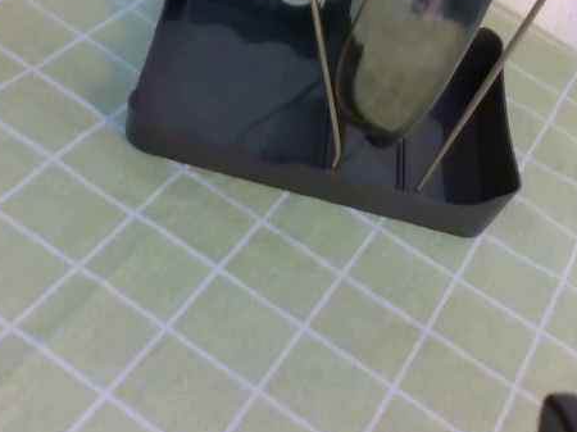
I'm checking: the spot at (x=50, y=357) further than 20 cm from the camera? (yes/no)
Yes.
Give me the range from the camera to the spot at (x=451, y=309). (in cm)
38.2 cm.
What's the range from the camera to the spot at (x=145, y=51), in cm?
43.7 cm.
